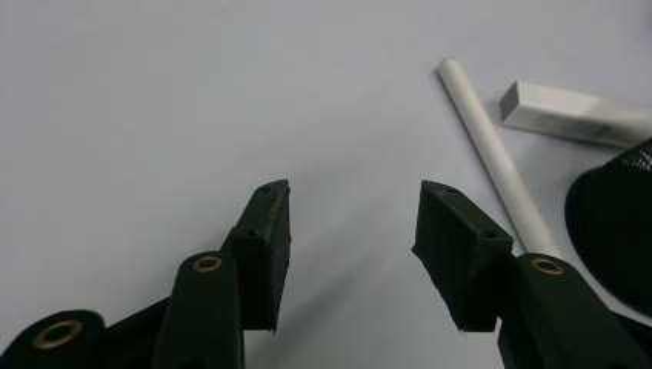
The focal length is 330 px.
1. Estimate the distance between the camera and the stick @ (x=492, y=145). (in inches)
6.9 in.
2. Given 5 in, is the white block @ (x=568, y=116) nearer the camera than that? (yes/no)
No.
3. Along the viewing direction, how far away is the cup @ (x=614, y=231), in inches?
6.1 in.
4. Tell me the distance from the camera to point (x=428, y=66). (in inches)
8.4 in.
